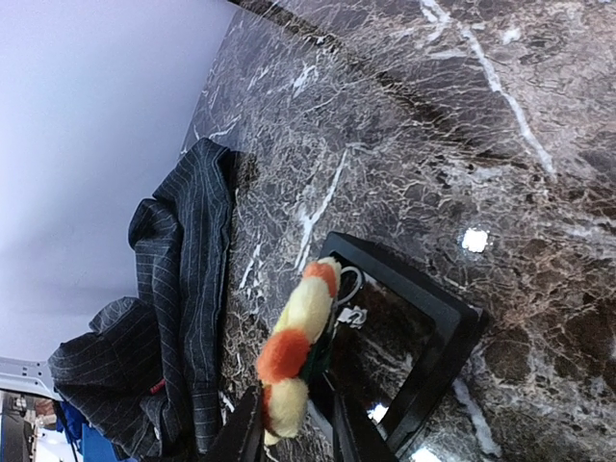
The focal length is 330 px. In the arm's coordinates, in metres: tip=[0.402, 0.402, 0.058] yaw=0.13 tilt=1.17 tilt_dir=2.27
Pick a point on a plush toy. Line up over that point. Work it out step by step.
Plush toy: at (299, 337)
Where the gripper would land: (383, 391)
Error right in the image ≈ 0.017 m (measured in the arm's xy plane; from this camera angle, the point appears left of the landing spot)
Error up in the image ≈ 0.018 m
Image right, in the arm's axes = (cos(yaw), sin(yaw)) = (cos(0.13), sin(0.13)) = (0.992, 0.130)
Image up, in the arm's axes = (-sin(yaw), cos(yaw)) = (-0.130, 0.992)
Move = error right × image right + error up × image up = 0.017 × (0.992, 0.130) + 0.018 × (-0.130, 0.992) = (0.015, 0.020) m
Goal = tip + move = (0.402, 0.402) + (0.015, 0.020) = (0.417, 0.422) m
Distance to move = √(0.015² + 0.020²) = 0.025 m
Already lined up (within 0.02 m)? 0.025 ≥ 0.02, so no
